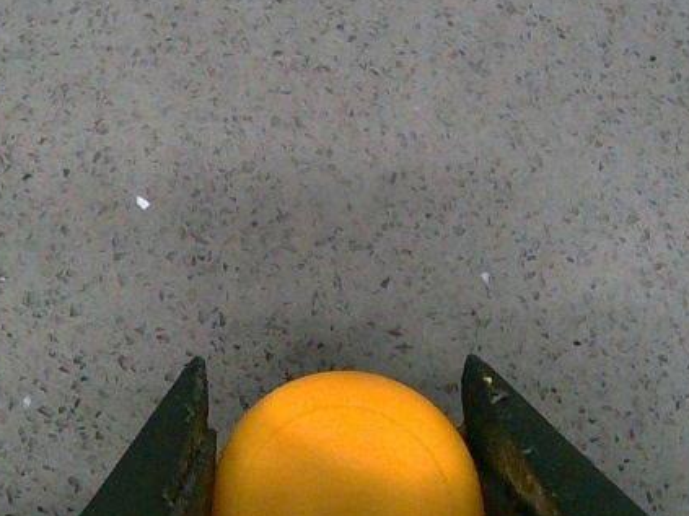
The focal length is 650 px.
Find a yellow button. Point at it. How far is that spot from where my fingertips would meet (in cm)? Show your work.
Where the fingertips would meet: pixel (321, 371), depth ≈ 10.2 cm
Yellow button: pixel (347, 513), depth ≈ 7.7 cm
Ahead = object depth - fingertip depth = 7.7 - 10.2 = -2.5 cm
Right of the fingertips ≈ 0.1 cm
Down from the fingertips ≈ 1.2 cm
Straight-line distance = sqrt(ahead^2 + right^2 + down^2) = sqrt((-2.5)^2 + 0.1^2 + 1.2^2) = 2.8 cm
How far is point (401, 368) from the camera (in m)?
0.167
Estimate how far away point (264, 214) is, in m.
0.180
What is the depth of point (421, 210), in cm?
18.4
